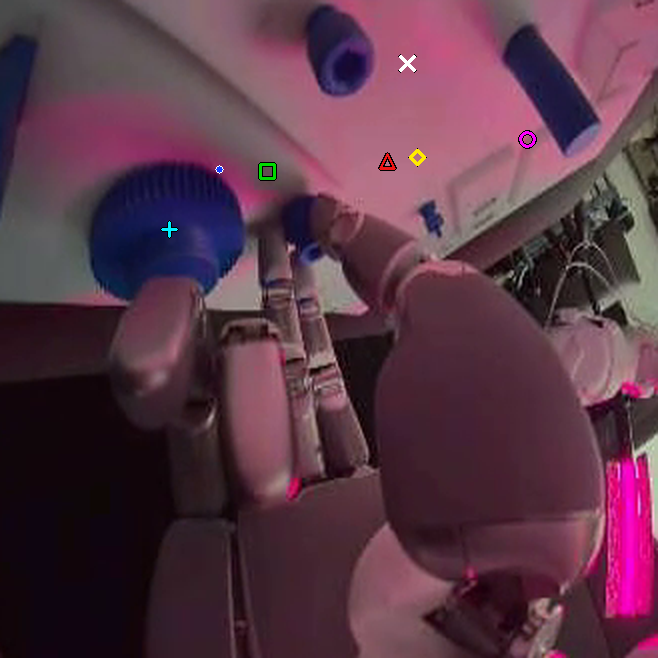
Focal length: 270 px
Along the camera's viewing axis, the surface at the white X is 0.070 metres out.
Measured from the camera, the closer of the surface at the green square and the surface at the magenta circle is the surface at the green square.
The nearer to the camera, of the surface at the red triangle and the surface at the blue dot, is the surface at the blue dot.
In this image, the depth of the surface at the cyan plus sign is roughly 0.083 metres.
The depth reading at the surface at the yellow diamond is 0.125 metres.
